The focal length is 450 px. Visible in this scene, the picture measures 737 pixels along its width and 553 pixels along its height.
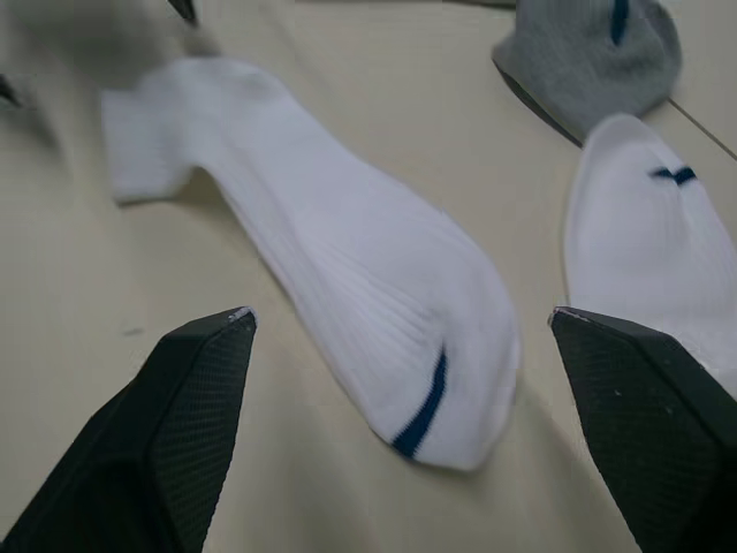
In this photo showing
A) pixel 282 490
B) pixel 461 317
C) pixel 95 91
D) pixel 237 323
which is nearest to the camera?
pixel 237 323

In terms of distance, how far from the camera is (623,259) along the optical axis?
0.171 metres

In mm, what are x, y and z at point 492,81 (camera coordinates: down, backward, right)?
(-102, -237, 65)

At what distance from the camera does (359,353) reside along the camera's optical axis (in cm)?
15.0

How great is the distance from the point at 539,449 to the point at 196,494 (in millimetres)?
108

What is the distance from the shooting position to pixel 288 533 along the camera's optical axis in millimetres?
119

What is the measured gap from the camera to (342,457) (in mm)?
133

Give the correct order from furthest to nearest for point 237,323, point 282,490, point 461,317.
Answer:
point 461,317 → point 282,490 → point 237,323

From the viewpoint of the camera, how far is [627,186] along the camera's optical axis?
0.626 feet

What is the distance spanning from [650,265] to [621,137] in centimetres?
7.1

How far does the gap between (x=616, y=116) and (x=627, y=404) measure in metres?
0.184

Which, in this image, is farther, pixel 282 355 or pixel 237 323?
pixel 282 355

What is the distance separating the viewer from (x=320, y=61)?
23.1 cm

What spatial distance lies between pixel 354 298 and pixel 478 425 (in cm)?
5.9

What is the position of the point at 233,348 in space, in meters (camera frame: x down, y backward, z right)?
(0.015, -0.091, -0.027)

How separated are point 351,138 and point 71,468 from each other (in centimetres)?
17.3

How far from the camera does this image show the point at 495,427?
0.141 metres

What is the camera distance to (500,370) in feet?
0.493

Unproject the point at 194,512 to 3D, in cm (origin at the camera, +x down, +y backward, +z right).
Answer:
(3.6, -6.8, -2.7)

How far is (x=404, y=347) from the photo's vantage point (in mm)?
152

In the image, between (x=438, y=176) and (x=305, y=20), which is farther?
(x=305, y=20)

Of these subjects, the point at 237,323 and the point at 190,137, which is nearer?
the point at 237,323

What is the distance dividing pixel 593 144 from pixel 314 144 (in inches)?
4.95
